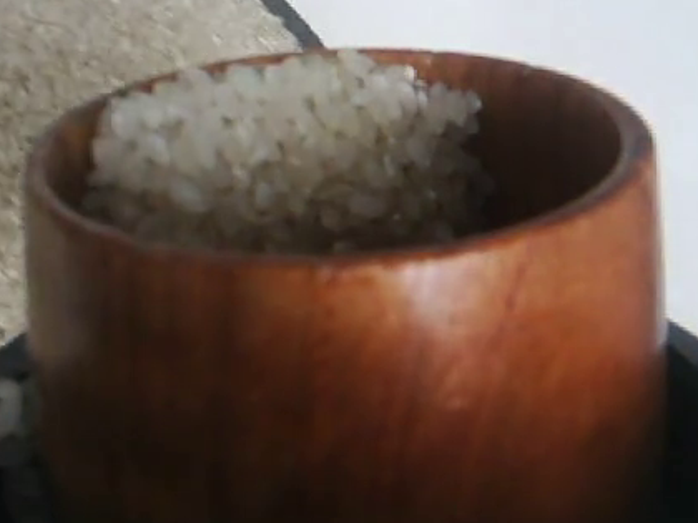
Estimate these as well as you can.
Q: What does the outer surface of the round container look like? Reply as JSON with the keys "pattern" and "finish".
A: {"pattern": "wood grain", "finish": "glossy"}
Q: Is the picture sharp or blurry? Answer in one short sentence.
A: The picture is somewhat blurry, with soft detail.
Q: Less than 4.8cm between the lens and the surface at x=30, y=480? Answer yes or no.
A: No.
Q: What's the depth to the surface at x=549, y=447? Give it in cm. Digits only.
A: 7.7
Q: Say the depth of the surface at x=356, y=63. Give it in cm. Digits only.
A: 11.9
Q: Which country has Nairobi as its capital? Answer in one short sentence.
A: Nairobi is the capital of Kenya.
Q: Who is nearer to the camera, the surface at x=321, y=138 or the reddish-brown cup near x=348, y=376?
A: reddish-brown cup near x=348, y=376
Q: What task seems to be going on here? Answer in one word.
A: Scooping
